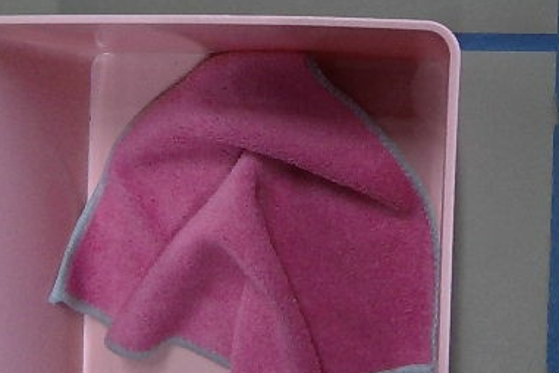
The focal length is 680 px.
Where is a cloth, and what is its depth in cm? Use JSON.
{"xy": [256, 234], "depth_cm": 37.6}
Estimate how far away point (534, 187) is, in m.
0.38
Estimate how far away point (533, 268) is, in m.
0.38
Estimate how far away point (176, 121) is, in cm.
39.6
